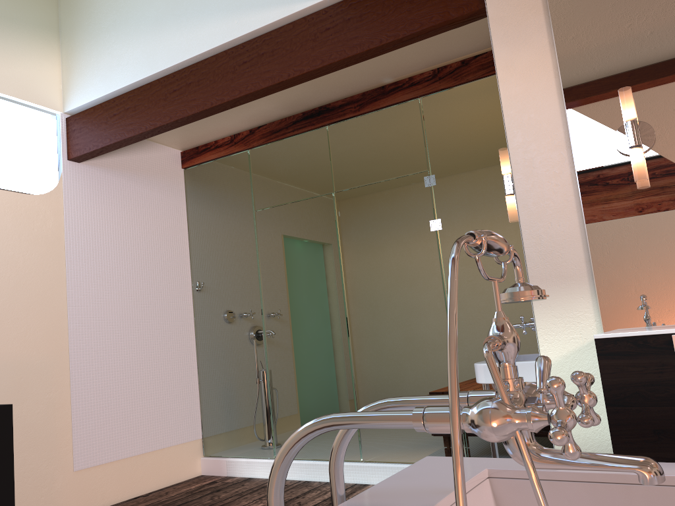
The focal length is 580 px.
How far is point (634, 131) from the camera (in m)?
1.970
